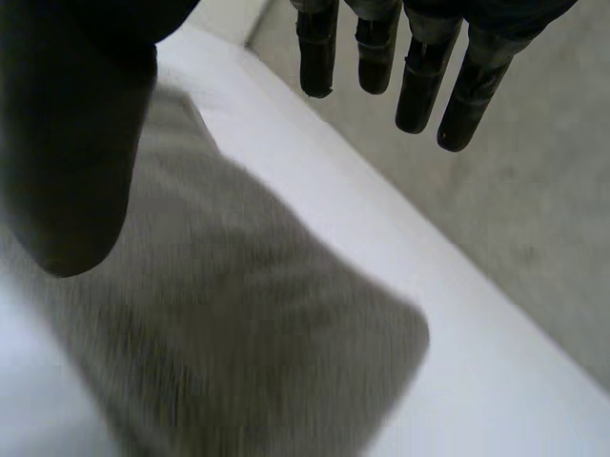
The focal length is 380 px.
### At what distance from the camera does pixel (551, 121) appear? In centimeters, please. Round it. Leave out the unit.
57

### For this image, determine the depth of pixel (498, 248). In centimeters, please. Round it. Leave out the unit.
62

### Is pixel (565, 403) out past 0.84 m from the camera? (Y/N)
N

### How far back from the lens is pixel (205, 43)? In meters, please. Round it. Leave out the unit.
0.74

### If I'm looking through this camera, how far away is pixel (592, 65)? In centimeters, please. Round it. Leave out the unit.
53

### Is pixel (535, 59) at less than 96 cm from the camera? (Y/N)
Y

